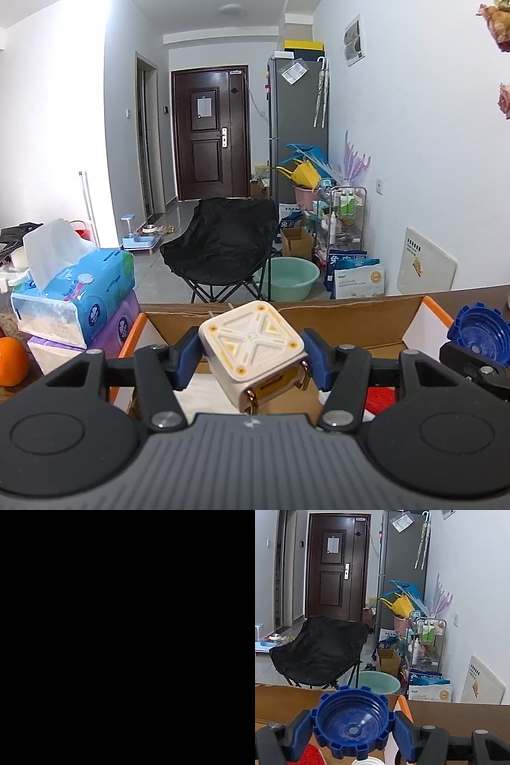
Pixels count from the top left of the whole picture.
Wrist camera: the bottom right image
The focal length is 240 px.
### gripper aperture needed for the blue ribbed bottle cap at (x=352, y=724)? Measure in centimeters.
Approx. 4 cm

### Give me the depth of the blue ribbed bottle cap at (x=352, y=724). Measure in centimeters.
Approx. 14 cm

